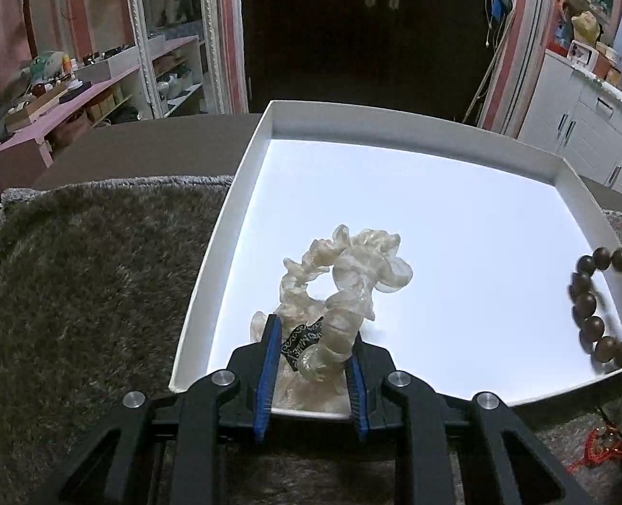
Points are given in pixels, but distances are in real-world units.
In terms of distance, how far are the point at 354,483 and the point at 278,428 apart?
0.044m

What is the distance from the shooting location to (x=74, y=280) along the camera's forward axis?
0.506 ft

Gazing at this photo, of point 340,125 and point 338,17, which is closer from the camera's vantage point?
point 340,125

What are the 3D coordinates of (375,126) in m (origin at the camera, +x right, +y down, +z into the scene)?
(0.060, -0.116, 0.251)

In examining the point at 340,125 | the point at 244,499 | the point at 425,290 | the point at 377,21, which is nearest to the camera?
the point at 244,499

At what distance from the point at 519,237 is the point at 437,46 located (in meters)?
1.608

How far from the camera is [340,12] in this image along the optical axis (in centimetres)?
115.2

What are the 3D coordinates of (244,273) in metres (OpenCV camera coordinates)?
(-0.037, 0.012, 0.164)

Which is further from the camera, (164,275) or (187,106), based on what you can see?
(187,106)

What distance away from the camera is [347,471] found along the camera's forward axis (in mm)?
104

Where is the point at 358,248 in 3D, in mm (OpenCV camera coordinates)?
(19, -1, 119)

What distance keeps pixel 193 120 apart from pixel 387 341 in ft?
1.041

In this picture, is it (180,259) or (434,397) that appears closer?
(434,397)

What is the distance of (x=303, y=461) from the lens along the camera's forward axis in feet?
0.349

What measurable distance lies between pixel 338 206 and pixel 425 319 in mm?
96

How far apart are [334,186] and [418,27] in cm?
158.7

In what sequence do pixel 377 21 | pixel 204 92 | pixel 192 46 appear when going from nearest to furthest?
pixel 377 21
pixel 192 46
pixel 204 92

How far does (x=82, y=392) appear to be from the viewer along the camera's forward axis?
4.39 inches

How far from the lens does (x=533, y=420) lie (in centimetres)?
11.1

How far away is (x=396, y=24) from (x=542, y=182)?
1.459 m

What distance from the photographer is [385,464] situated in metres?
0.106

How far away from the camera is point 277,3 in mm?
1125

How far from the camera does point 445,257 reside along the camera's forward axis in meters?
0.180
